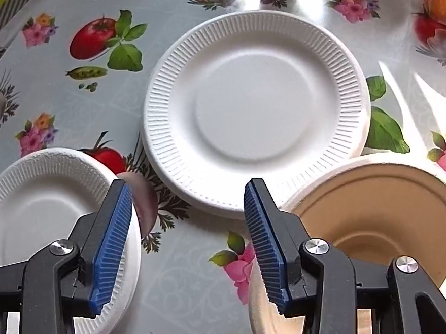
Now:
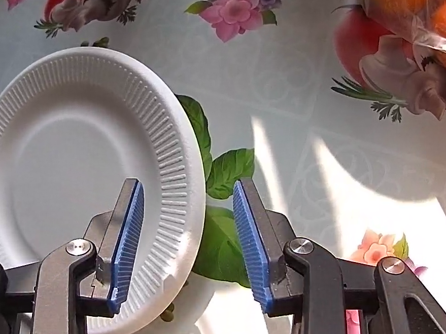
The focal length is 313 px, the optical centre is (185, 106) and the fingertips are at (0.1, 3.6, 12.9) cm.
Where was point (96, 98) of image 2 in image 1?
[281, 42]
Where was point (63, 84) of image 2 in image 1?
[251, 31]
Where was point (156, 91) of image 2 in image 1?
[334, 40]
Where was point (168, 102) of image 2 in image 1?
[340, 44]
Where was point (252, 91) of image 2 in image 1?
[375, 49]
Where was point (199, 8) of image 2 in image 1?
[331, 4]
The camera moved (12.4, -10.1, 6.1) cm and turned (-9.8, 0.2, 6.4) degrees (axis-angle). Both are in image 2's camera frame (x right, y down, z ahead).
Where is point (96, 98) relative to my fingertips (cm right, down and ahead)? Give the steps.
In image 1: (281, 42)
Lens distortion: small
Without the rotation = (281, 42) rotated by (9.8, -0.2, -6.4) degrees = (274, -27)
Shift in x = 274 - 96 = 178 px
Pixels from centre = 274 - 185 = 89 px
Depth = (focal length * move right - pixels from centre * move ahead) / shift = (313 * 12.4 - 89 * 6.1) / 178 = (3881.2 - 542.9) / 178 = 3338.3 / 178 = 18.8 cm
Right of the camera: about -5.5 cm
Down from the camera: about -0.5 cm
Offset = (right, down, depth) - fingertips = (-5.5, -0.5, 18.8) - (0.1, 3.6, 12.9) = (-5.6, -4.1, 5.9) cm
Would the fingertips close on that exact spot? no
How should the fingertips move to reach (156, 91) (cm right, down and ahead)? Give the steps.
In image 1: (334, 40)
Lens distortion: too large to triangulate
Depth by eye: about 15.7 cm
Right of the camera = (x - centre x) * depth / focal length = (156 - 185) * 15.7 / 313 = -1.5 cm
Down from the camera = (y - centre y) * depth / focal length = (91 - 106) * 15.7 / 313 = -0.8 cm
Offset = (right, down, depth) - fingertips = (-1.5, -0.8, 15.7) - (0.1, 3.6, 12.9) = (-1.6, -4.4, 2.8) cm
Would the fingertips close on that exact spot? no
